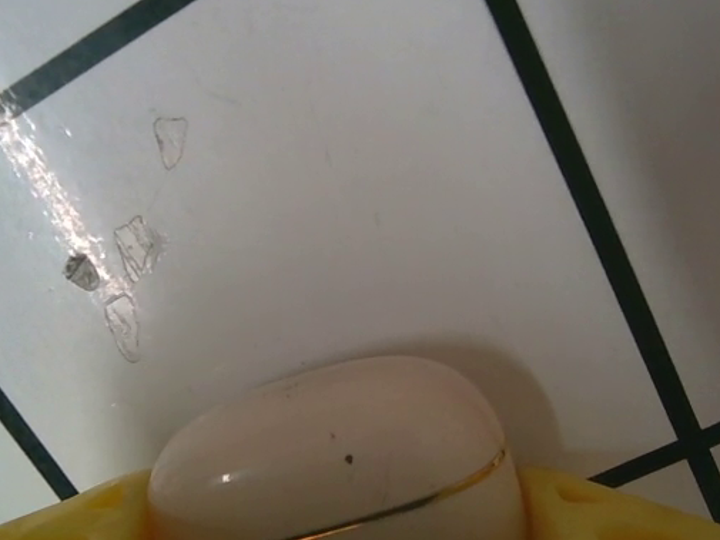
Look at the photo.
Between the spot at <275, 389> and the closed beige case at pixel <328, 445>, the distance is 13 mm.
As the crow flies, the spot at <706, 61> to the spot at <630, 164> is 16 mm.
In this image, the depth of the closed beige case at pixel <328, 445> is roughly 72 mm.
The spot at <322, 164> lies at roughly 84 mm from the camera.
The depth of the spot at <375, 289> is 88 mm.
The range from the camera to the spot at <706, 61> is 82 mm.
